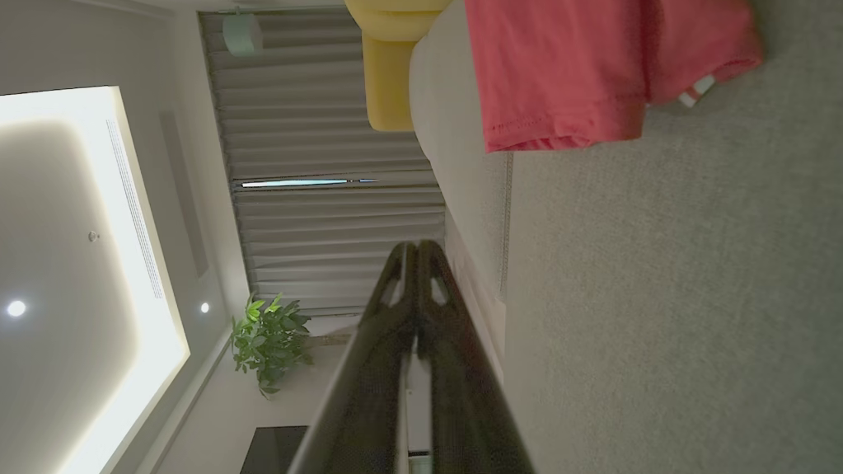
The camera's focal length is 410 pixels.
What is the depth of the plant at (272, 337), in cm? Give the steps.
True size ≈ 69.8 cm
Opposite edges: (236, 367), (302, 315)
Apparent size = sqrt((302 - 236)^2 + (367 - 315)^2) = 84 px
Distance from the camera = focal length * true size / apparent size = 410 * 69.8 / 84 = 340.7 cm
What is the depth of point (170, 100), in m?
3.339
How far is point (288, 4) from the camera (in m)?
3.095
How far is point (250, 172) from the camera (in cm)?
378.1
